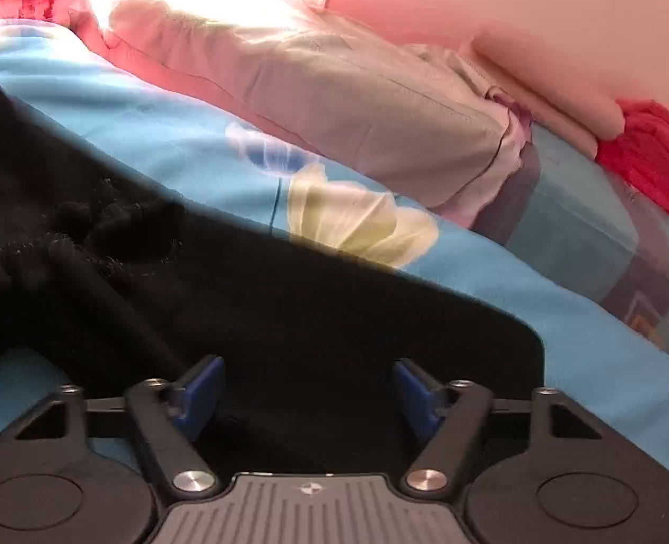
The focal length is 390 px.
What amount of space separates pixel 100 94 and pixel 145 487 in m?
0.364

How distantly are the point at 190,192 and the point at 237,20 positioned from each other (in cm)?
65.3

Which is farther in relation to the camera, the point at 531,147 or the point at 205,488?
the point at 531,147

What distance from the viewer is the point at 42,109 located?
259 mm

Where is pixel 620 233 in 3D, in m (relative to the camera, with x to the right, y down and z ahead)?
(0.481, -0.064, 0.542)

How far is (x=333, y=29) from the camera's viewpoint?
833mm

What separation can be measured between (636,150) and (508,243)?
573 millimetres

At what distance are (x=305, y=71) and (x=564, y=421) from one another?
2.201ft

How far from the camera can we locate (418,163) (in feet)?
2.018

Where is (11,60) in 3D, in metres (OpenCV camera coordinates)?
(-0.381, -0.256, 0.307)

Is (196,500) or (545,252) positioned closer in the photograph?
(196,500)

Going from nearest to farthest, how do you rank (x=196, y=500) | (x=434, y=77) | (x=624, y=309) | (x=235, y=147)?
(x=196, y=500)
(x=235, y=147)
(x=624, y=309)
(x=434, y=77)

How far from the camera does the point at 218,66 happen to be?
0.662 m

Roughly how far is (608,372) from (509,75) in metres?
0.816

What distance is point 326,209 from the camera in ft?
0.835

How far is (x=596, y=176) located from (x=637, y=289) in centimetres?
26.6

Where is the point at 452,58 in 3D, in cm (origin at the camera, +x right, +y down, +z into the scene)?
(28.6, -50.2, 82.2)

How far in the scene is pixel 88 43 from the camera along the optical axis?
28.97 inches

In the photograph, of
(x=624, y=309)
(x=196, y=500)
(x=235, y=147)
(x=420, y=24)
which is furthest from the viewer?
(x=420, y=24)

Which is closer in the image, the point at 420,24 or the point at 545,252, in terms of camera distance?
the point at 545,252

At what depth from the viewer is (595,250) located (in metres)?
0.559

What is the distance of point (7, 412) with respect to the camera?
11.6cm

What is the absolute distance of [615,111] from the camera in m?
0.731
